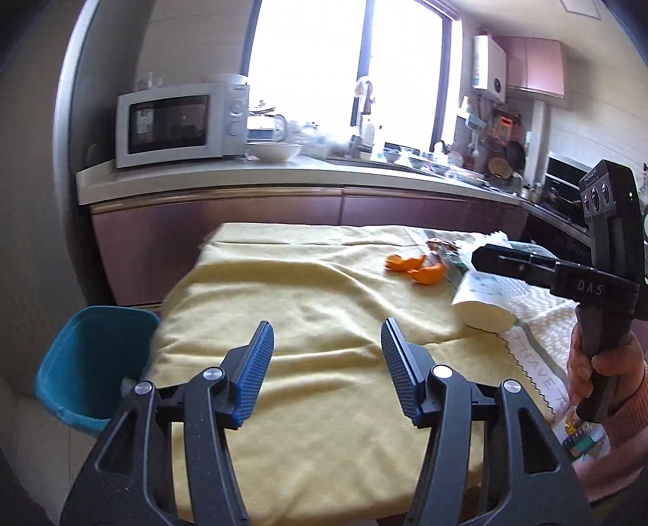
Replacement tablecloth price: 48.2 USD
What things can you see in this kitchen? There is a microwave, a blue bin, a cloth-covered table, orange peels, a white cup, a bowl, cabinets and a hand holding a black device.
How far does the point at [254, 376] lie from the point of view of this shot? 3.3 in.
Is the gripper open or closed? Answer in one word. Open
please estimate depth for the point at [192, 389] 2.5 in.
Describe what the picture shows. A black two-fingered gripper reaches over a covered table in a kitchen, while a person's hand at the right holds a black handheld device.
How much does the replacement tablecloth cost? The replacement tablecloth costs 48.2 USD.
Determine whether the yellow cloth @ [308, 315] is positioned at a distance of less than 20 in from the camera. Yes.
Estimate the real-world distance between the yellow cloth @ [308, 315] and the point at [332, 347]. 1.9 in.
